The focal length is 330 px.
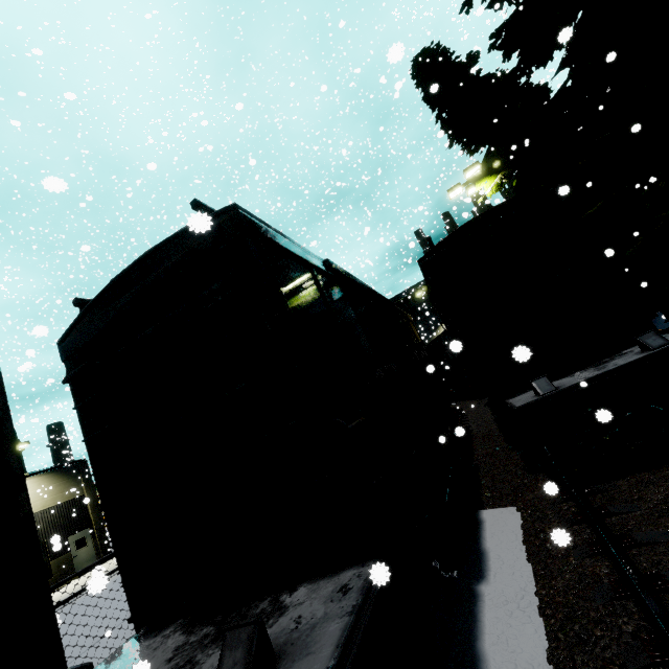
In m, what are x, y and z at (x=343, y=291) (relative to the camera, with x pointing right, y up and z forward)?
(0.15, 0.76, 5.83)

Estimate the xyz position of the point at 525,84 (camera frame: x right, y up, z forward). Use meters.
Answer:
(12.15, 15.95, 21.31)

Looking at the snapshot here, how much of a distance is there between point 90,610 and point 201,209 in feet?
55.9

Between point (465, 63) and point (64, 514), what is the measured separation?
3760 cm

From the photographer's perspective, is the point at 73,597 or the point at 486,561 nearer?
the point at 486,561

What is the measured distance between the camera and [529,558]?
4.36 meters

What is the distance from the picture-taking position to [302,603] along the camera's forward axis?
8.23ft

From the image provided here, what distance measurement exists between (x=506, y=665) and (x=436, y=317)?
52057mm

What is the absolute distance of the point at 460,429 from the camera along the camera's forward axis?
13.5 feet

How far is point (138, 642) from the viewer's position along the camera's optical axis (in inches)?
126

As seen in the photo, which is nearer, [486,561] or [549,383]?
[486,561]

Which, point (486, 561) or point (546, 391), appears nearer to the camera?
point (486, 561)

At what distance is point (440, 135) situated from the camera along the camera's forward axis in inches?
210

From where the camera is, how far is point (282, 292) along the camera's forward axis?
335 centimetres

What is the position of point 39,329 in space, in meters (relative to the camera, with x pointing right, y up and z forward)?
(-3.91, 0.06, 4.43)

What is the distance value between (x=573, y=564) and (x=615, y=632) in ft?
3.39

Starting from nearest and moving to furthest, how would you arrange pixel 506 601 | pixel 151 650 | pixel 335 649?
1. pixel 335 649
2. pixel 151 650
3. pixel 506 601

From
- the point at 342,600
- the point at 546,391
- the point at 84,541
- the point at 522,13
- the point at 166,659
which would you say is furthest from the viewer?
the point at 84,541

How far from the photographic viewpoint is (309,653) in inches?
75.6

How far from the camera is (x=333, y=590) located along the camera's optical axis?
2494 millimetres

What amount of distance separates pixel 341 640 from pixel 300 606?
2.27 ft

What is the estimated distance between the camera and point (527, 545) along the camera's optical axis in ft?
15.2

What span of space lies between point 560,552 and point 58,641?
16.6 feet
